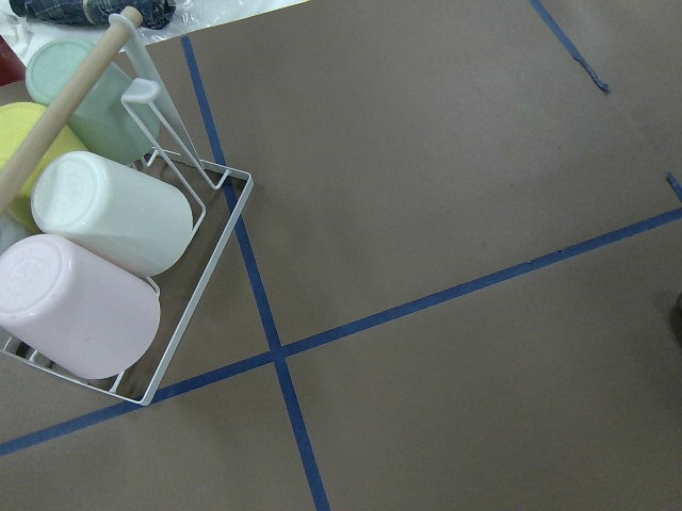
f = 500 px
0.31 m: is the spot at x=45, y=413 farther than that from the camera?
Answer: Yes
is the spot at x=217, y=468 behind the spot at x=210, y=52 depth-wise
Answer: No
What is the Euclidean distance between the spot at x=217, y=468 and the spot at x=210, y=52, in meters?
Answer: About 0.440 m
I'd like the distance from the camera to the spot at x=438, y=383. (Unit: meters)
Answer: About 0.403 m
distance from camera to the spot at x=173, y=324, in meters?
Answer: About 0.431 m
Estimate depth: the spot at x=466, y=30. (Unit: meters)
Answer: About 0.563 m
